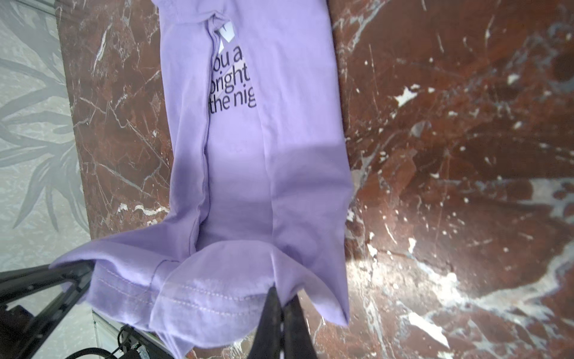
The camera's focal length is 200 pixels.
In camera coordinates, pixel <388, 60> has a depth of 14.5 cm.
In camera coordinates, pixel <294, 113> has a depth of 18.0 cm.
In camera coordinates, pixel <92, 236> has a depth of 51.4 cm.
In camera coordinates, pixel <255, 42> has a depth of 19.2 cm.
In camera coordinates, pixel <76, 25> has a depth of 43.2 cm.
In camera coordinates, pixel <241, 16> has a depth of 19.5 cm.
